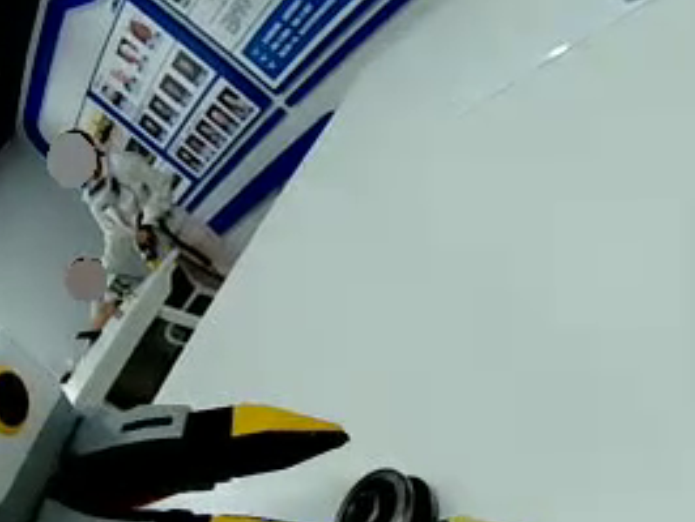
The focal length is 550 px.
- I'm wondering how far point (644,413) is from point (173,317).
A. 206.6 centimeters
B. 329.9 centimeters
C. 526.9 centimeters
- A
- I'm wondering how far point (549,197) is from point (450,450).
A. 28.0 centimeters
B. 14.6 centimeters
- B
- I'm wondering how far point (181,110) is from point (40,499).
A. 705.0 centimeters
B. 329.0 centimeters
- B
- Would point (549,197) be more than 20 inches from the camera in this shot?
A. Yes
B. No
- B
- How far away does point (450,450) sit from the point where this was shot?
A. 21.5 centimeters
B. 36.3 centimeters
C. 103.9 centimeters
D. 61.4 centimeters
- A
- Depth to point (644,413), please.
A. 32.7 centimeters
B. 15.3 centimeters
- B
